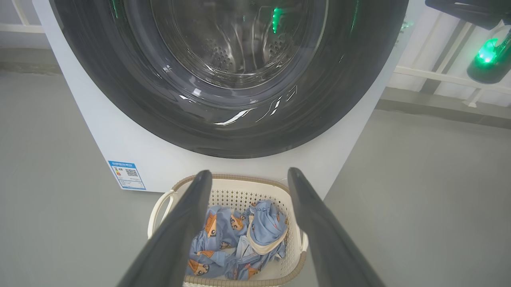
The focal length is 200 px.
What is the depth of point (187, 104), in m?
0.351
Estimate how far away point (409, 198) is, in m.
0.623
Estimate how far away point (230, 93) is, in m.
0.382
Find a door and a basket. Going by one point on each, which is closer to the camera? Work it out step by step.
Door: at (239, 131), depth ≈ 36.3 cm
Basket: at (239, 191), depth ≈ 49.7 cm
Depths: 36.3 < 49.7
Closer to the camera: door
